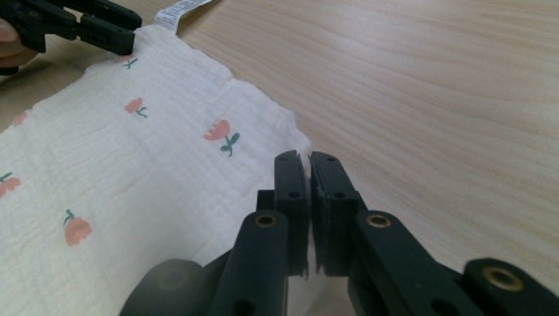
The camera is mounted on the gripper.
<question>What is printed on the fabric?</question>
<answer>Small flowers with green stems</answer>
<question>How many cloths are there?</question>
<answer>There is one cloth.</answer>
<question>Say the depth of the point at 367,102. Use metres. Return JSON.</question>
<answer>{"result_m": 0.165}</answer>
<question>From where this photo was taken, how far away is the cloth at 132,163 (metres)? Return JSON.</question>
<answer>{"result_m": 0.180}</answer>
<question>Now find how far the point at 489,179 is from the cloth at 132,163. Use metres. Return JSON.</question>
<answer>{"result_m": 0.193}</answer>
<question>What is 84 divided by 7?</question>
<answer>84 divided by 7 is 12.</answer>
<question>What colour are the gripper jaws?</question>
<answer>The gripper jaws are black.</answer>
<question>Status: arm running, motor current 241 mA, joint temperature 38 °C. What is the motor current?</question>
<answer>241 mA</answer>
